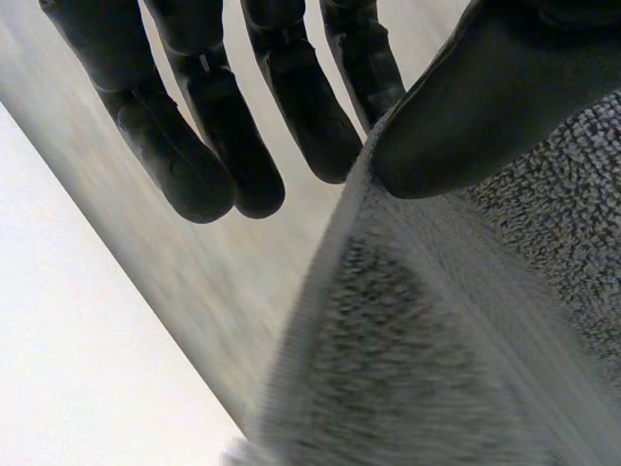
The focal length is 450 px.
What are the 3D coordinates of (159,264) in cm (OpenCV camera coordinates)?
(-22.8, 4.7, 69.0)

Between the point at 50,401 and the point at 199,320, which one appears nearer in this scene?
the point at 50,401

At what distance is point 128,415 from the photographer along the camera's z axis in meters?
0.585

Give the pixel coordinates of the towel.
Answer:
(477,344)

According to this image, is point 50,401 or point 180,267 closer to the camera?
point 50,401

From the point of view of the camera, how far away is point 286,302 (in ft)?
2.168

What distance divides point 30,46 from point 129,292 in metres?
0.431

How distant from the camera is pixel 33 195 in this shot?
68.7 centimetres

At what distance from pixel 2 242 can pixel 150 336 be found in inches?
9.47

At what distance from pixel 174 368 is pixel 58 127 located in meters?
0.419

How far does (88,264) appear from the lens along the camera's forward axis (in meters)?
0.672

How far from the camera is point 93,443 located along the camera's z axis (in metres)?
0.558

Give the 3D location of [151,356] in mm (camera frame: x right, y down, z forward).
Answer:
(-216, 169, 624)

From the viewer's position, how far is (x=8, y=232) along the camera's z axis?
0.646 m

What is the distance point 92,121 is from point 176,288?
29.4cm

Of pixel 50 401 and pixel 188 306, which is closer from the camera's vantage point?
pixel 50 401

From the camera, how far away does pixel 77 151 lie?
711 mm

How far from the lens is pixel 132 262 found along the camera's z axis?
69.6 cm
